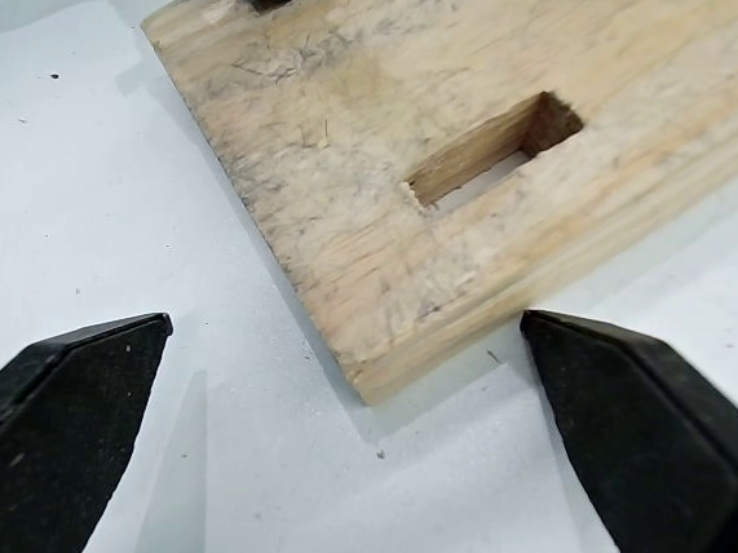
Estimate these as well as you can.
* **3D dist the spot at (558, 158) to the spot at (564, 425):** 2.2 inches.
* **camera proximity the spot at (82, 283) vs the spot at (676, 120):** The spot at (676, 120).
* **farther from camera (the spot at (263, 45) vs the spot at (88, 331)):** The spot at (263, 45).
